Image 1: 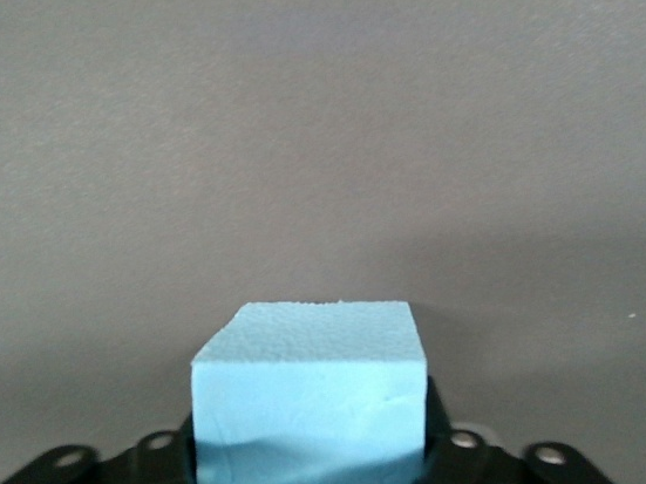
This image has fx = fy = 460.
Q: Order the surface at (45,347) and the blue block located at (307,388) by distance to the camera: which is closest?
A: the blue block located at (307,388)
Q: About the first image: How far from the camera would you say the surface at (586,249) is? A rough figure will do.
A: about 16 cm
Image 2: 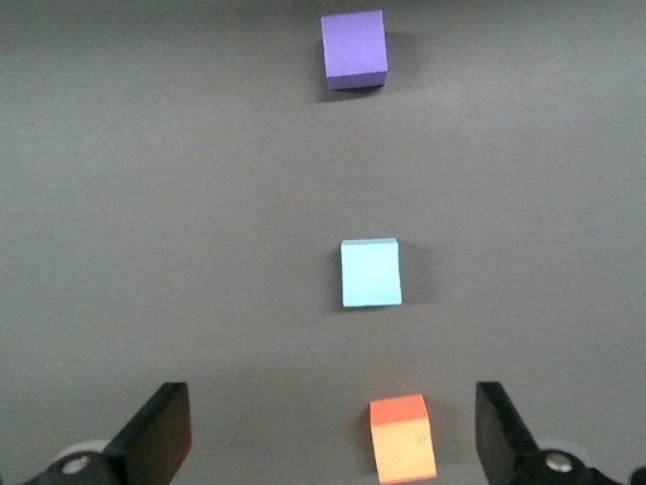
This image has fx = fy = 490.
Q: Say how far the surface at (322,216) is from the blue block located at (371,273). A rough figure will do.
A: about 9 cm
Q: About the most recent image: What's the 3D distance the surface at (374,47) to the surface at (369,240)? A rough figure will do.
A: about 20 cm
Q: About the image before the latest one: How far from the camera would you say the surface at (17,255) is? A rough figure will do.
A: about 17 cm
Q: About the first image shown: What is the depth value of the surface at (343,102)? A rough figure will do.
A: about 15 cm
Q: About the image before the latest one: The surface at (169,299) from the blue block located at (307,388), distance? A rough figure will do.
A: about 7 cm
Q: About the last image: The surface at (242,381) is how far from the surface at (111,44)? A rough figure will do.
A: about 40 cm
